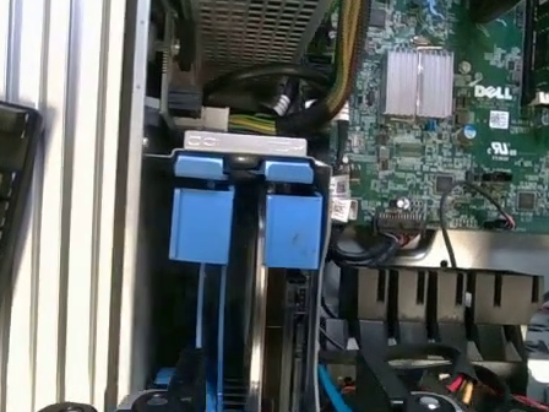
<question>farther from camera: the disk near (284, 319) or pixel (452, 237)?</question>
<answer>pixel (452, 237)</answer>
<question>Report the point-to-point distance between the disk near (284, 319) and pixel (367, 318). (Unit: mm) Roughly is fine.</question>
<answer>around 75 millimetres</answer>
<question>Work out how far pixel (367, 318) is from the camera's viewpoint. (Unit: mm) Roughly is fine.</question>
<answer>around 246 millimetres</answer>
<question>What is the depth value of pixel (452, 343), in mm? Roughly is fine.</question>
<answer>around 246 millimetres</answer>
<question>Can you measure pixel (22, 5) to pixel (363, 71), in mm? Roughly is fine.</question>
<answer>around 236 millimetres</answer>
<question>Depth of pixel (22, 5) from the viewer, in mm? Roughly is fine.</question>
<answer>around 321 millimetres</answer>
<question>What's the distance from my viewpoint to pixel (398, 308), in mm? Roughly is fine.</question>
<answer>around 248 millimetres</answer>
